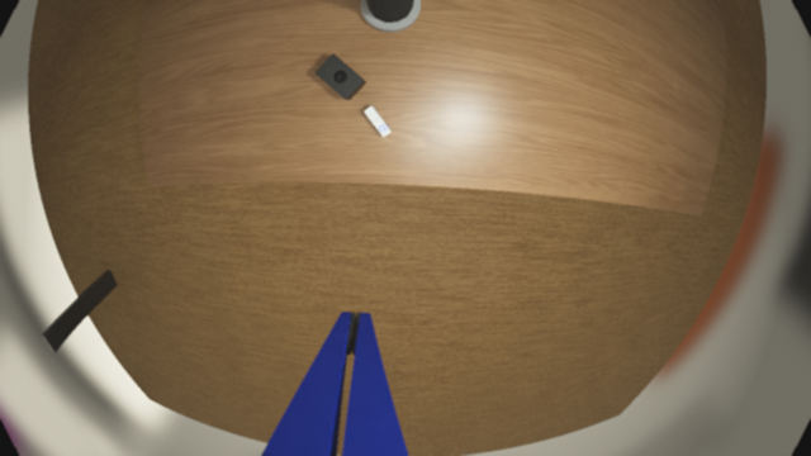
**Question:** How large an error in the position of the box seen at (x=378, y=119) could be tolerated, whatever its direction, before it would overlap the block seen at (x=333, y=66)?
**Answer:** 3.0 cm

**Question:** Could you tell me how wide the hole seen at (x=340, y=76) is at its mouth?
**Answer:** 1.9 cm

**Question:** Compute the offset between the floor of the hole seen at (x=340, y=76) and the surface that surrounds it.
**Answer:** 2.3 cm

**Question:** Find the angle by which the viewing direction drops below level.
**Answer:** 65 degrees

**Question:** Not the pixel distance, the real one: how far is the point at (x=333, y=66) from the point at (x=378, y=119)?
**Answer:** 10.5 cm

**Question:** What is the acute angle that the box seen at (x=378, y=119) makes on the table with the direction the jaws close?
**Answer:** 54 degrees

